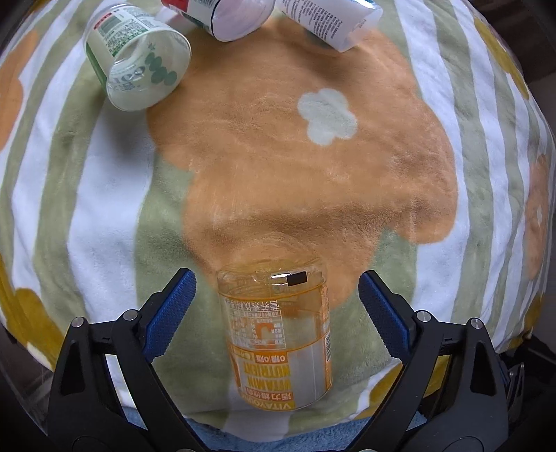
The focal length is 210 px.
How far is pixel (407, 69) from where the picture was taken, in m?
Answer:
0.147
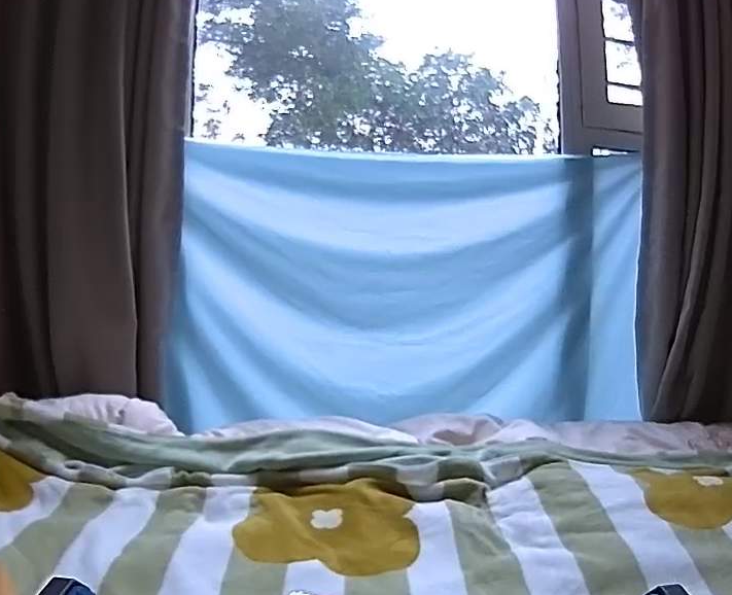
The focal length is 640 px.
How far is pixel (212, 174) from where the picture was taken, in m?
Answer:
1.339
